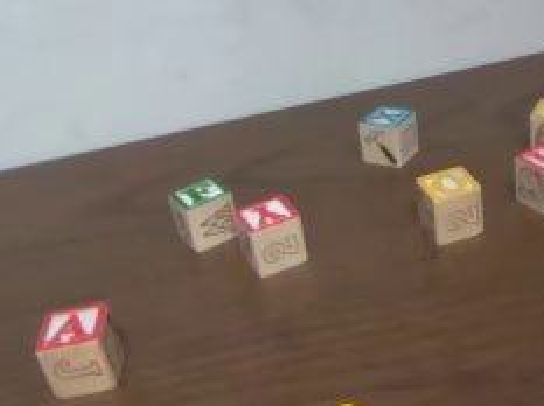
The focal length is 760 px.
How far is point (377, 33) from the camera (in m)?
0.623
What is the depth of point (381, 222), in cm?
46.0
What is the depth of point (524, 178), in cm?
44.7
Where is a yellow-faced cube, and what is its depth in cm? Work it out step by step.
Location: (449, 187)
Edge pixels: (444, 171), (457, 240)
Span in pixels = √((457 - 444)² + (240 - 171)²) = 70 px
True span ≈ 4.0 cm
Distance from the camera = focal length · true span / span in pixels = 760 · 4.0 / 70 = 43.4 cm
